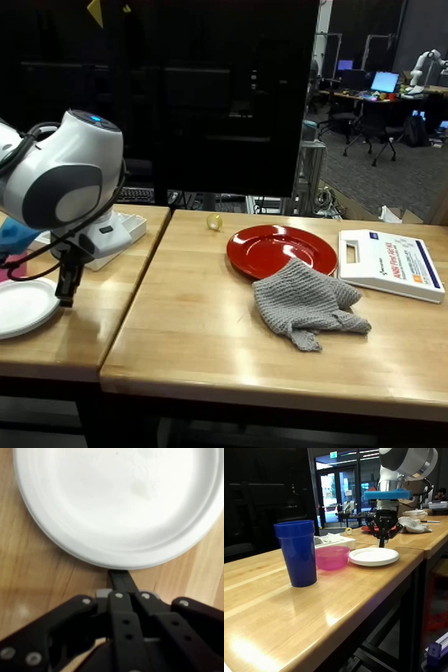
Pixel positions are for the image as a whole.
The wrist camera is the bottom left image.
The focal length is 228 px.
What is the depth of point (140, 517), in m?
0.172
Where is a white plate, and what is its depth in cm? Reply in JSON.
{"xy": [128, 504], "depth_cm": 17.2}
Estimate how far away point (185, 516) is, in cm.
16.5
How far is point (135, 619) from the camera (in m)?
0.097
